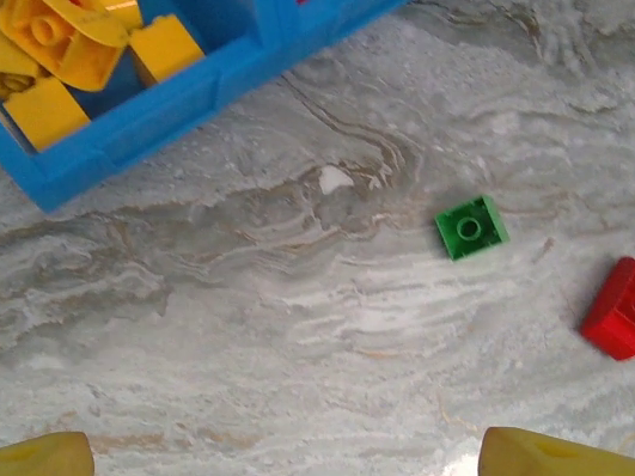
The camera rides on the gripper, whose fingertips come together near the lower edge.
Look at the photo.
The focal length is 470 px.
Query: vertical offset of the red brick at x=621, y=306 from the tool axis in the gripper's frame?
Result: 0.069 m down.
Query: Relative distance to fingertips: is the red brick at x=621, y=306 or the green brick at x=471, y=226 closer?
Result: The green brick.
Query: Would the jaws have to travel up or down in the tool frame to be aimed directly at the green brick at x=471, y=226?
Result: Down.
